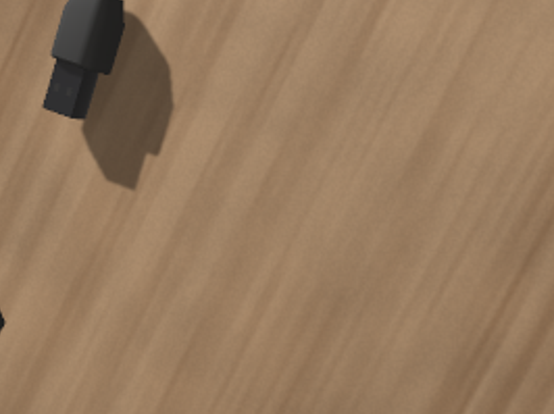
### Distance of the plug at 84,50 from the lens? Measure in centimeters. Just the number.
19.8

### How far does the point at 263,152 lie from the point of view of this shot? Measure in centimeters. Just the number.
19.3

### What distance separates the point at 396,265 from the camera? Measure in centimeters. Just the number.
18.0

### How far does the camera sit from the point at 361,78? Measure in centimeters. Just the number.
18.4

